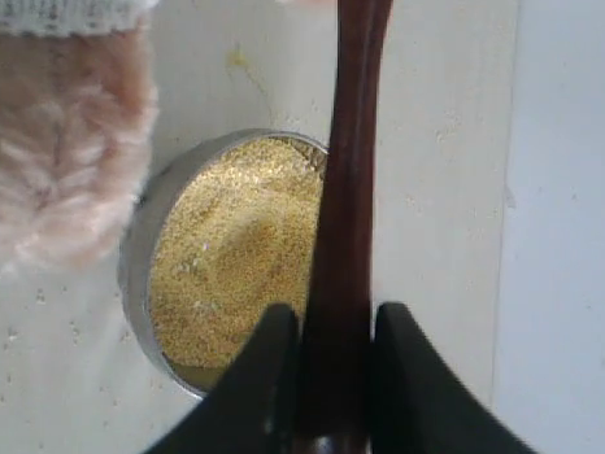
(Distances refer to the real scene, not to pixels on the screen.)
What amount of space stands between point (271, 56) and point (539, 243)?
34.1 centimetres

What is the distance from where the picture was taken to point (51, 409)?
1.099 feet

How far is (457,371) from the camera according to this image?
2.004 feet

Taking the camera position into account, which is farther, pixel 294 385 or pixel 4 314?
pixel 4 314

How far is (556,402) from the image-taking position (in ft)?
2.00

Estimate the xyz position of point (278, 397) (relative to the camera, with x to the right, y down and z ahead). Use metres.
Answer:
(-0.003, 0.022, 0.086)

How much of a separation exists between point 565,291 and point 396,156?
224mm

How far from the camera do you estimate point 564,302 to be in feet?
1.92

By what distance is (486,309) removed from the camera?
0.63 m

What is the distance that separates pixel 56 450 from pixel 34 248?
0.821ft

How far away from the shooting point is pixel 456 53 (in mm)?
515

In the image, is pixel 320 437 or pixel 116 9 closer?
pixel 320 437

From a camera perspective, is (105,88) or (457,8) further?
(457,8)

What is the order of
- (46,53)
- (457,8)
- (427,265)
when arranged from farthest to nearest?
(427,265), (457,8), (46,53)

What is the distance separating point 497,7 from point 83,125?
50.8 centimetres

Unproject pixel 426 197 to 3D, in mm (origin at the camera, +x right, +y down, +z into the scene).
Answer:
(102, -24, 523)

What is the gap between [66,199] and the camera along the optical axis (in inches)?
4.66

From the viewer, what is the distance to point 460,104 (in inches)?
20.97

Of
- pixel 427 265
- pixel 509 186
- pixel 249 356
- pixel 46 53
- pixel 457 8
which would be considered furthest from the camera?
pixel 509 186

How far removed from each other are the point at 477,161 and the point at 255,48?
27.3cm

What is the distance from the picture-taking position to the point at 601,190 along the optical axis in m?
0.54

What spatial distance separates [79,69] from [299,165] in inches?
9.17

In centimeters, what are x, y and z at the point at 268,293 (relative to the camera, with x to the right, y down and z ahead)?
(-1.9, 3.8, 36.8)
